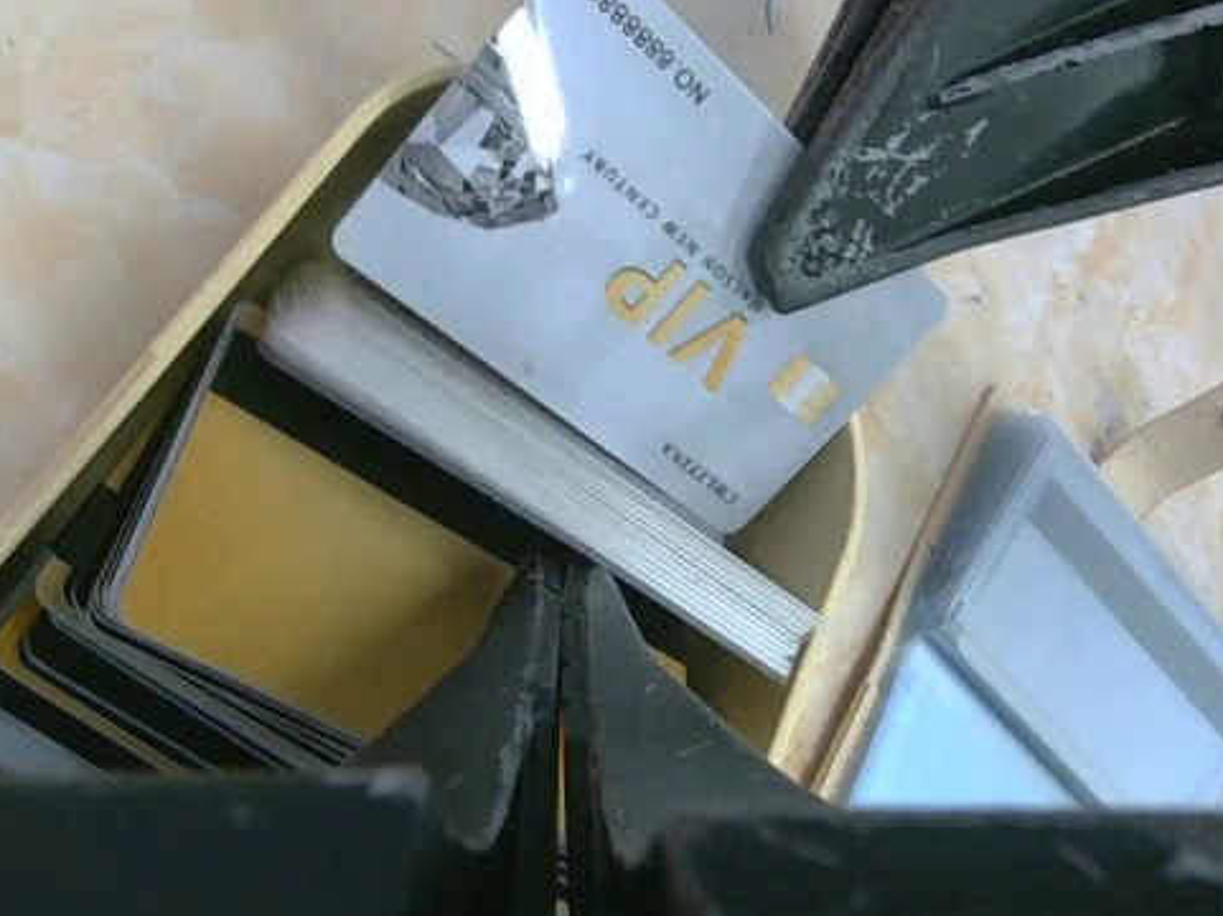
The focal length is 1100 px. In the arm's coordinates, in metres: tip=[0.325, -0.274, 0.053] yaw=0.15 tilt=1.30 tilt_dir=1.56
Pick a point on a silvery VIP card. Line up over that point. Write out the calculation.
Silvery VIP card: at (555, 220)
Where the gripper would land: (439, 638)
Error right in the image ≈ -0.010 m, after correcting for the viewing angle (in raw pixels, the point is right of the landing spot)
Error up in the image ≈ 0.046 m
Image right, in the arm's axes = (cos(yaw), sin(yaw)) = (cos(0.15), sin(0.15)) = (0.989, 0.149)
Image up, in the arm's axes = (-sin(yaw), cos(yaw)) = (-0.149, 0.989)
Move = error right × image right + error up × image up = -0.010 × (0.989, 0.149) + 0.046 × (-0.149, 0.989) = (-0.017, 0.044) m
Goal = tip + move = (0.325, -0.274) + (-0.017, 0.044) = (0.308, -0.230) m
Distance to move = √((-0.017)² + 0.044²) = 0.047 m
Lined up to begin with (within 0.02 m)? 0.047 ≥ 0.02, so no
